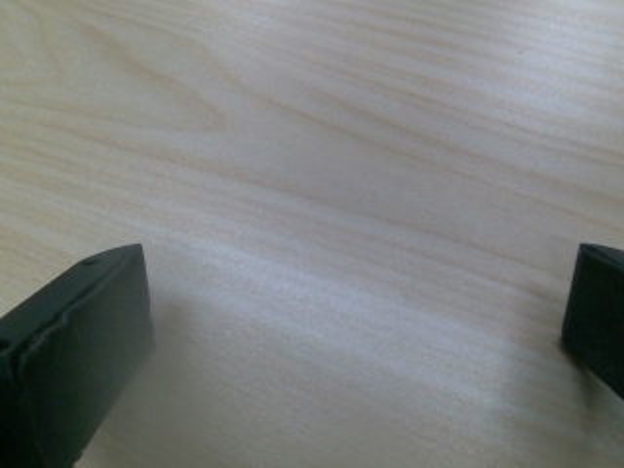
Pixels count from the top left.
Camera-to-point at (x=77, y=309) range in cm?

6.8 cm

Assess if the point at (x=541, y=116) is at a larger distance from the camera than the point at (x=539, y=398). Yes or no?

yes

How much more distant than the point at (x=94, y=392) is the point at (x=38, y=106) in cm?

9.4 cm

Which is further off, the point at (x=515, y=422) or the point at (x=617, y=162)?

the point at (x=617, y=162)

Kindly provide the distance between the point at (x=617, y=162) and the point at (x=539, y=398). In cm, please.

9.0 cm

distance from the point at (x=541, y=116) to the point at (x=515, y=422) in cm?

10.9 cm

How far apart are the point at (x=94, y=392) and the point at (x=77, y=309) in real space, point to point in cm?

1.6 cm

